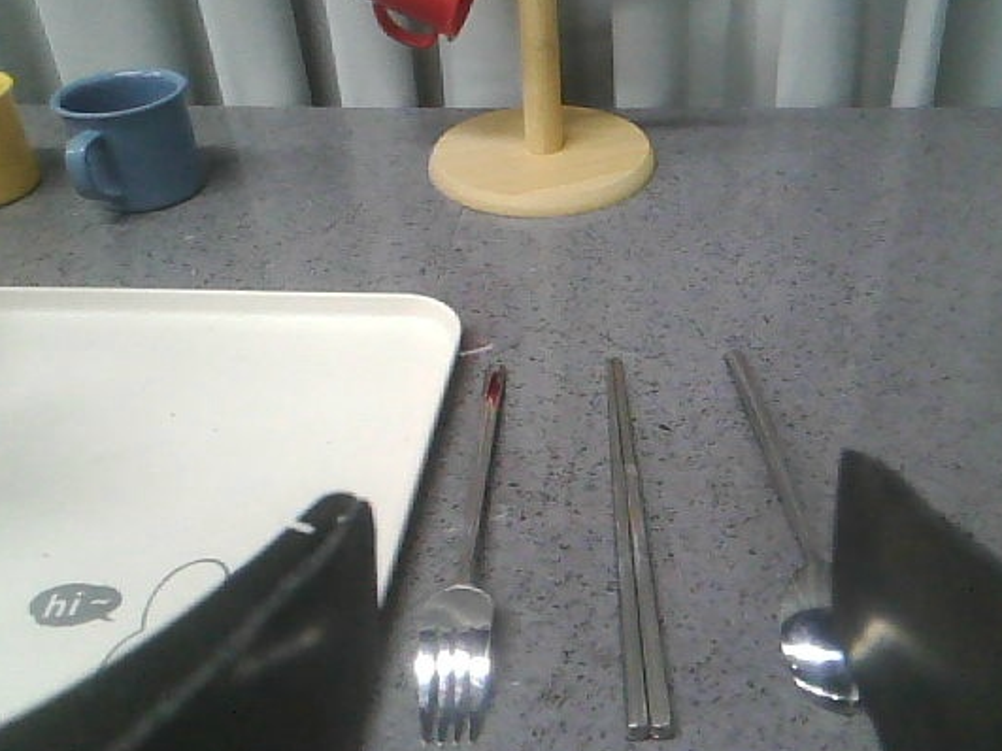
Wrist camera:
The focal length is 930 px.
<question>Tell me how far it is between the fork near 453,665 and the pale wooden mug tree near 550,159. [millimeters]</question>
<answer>363 mm</answer>
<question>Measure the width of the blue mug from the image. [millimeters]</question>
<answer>72 mm</answer>
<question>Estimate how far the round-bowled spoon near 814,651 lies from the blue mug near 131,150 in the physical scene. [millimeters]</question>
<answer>466 mm</answer>
